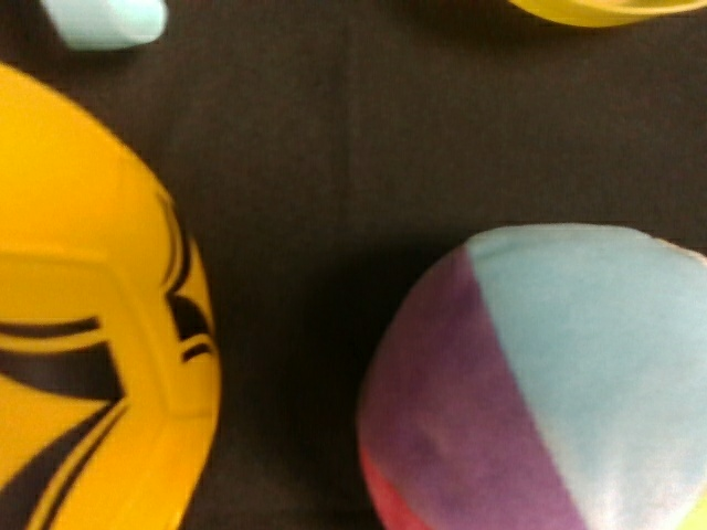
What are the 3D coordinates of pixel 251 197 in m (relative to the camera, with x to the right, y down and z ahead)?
(-0.036, -0.024, 0.232)

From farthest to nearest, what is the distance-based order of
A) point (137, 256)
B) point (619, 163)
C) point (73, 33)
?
point (619, 163), point (73, 33), point (137, 256)

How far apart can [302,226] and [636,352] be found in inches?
4.93

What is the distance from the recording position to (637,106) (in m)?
0.23

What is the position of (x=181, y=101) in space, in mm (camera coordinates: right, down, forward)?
(-59, -57, 232)

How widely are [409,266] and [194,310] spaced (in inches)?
3.57

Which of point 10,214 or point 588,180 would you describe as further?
point 588,180

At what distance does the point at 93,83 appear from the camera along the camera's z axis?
9.15 inches

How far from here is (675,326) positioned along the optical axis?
0.14m

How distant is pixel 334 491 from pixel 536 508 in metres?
0.11

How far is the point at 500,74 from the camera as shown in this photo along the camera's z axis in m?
0.23

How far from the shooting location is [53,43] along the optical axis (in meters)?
0.23

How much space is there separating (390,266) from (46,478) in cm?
13.4

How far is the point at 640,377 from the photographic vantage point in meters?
0.13

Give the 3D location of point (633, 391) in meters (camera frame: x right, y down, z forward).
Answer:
(0.055, 0.025, 0.133)

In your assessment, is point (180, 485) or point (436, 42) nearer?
point (180, 485)

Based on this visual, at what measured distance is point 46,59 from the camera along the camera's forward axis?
0.23m

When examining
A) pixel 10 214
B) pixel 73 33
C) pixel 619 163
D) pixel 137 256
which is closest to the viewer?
pixel 10 214

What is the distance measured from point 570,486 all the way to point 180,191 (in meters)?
0.16

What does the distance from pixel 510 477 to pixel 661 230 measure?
0.13 m

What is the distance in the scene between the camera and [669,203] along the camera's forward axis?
9.06 inches

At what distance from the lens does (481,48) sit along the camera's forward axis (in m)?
0.23

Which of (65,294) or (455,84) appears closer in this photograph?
(65,294)
